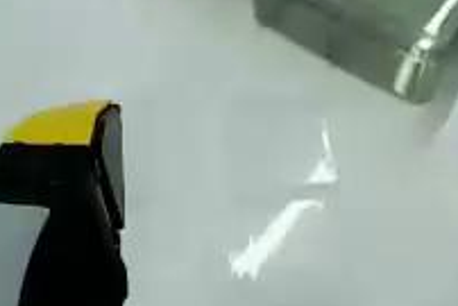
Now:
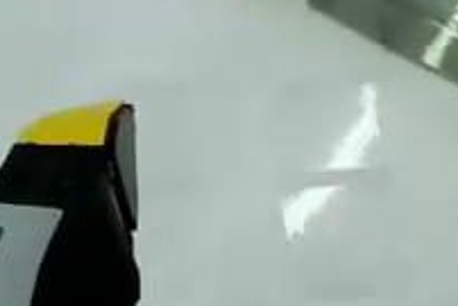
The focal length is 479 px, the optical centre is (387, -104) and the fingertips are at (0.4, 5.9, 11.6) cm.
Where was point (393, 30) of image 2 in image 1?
[340, 46]
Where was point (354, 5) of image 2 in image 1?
[302, 22]
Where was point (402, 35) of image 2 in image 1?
[350, 51]
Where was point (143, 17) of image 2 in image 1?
[102, 34]
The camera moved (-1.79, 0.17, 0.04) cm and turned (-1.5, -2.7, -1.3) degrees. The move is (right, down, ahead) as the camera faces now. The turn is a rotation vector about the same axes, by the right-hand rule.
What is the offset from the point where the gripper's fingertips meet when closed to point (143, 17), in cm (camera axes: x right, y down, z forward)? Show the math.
In image 1: (102, 34)
Lens distortion: too large to triangulate
Estimated depth ≈ 24.5 cm
Right of the camera ≈ -14.1 cm
Down from the camera ≈ 7.0 cm
From the fingertips = (right, down, depth) − fingertips = (-14.1, 7.0, 24.5) − (0.4, 5.9, 11.6) = (-14.5, 1.1, 12.9) cm
Between the fingers? no
